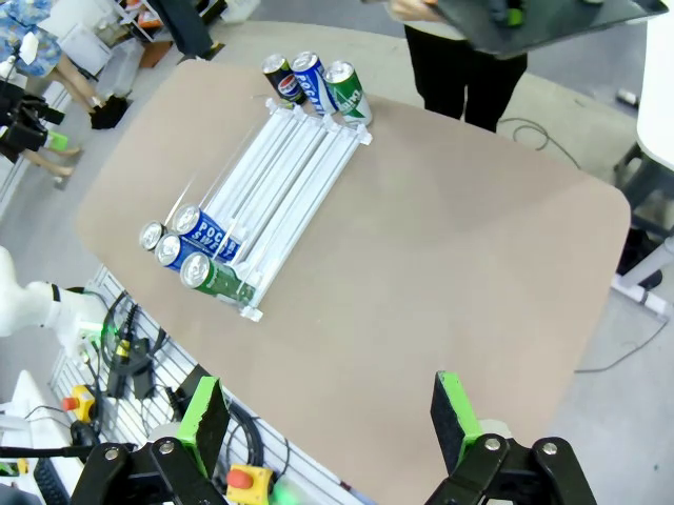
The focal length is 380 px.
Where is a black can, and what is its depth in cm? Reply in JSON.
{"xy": [277, 71], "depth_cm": 64.1}
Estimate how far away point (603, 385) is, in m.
1.160
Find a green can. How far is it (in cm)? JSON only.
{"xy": [212, 278], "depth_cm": 51.7}
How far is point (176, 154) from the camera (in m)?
0.827
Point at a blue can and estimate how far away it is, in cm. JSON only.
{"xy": [172, 251], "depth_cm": 54.0}
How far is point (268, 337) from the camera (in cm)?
60.6
